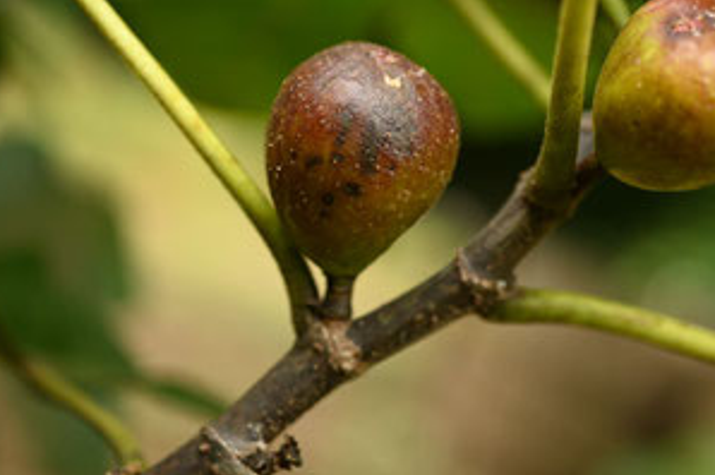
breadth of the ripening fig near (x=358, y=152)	1.3 inches
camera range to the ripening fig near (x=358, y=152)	14.4 inches
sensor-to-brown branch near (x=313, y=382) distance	15.3 inches
